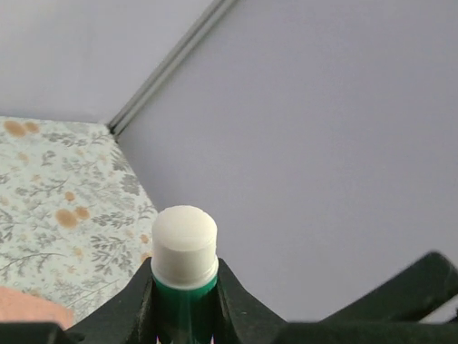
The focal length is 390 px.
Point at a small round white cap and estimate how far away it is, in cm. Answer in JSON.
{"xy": [185, 261], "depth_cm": 10.5}
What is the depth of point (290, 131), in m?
0.779
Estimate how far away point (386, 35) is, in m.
0.673
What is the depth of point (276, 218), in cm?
81.9
